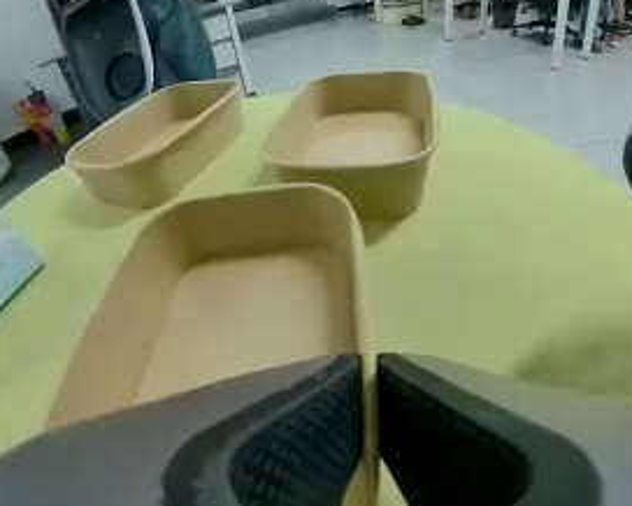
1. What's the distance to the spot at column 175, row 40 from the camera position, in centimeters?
That's 108.6 cm.
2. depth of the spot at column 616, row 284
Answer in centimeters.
Maybe 14.3 cm.
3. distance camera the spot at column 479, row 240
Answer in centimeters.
18.5 cm, roughly.
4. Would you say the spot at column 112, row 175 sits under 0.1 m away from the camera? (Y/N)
N
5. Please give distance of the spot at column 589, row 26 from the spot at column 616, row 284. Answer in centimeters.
They're about 303.5 cm apart.
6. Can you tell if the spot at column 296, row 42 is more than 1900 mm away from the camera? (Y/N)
Y
